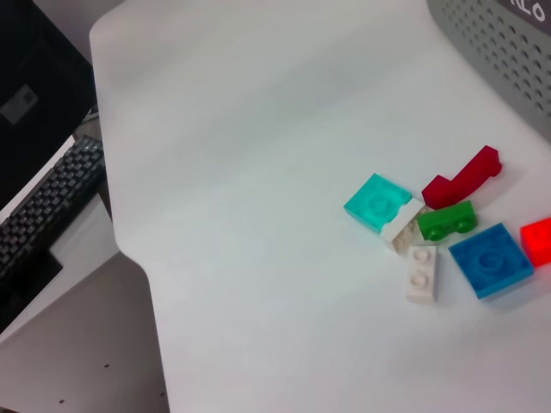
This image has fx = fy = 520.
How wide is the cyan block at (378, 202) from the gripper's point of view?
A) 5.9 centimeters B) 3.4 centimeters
B

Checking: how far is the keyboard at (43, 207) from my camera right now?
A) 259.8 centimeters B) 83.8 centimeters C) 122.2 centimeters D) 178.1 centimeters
B

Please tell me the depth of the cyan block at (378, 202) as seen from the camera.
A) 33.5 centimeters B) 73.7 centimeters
A

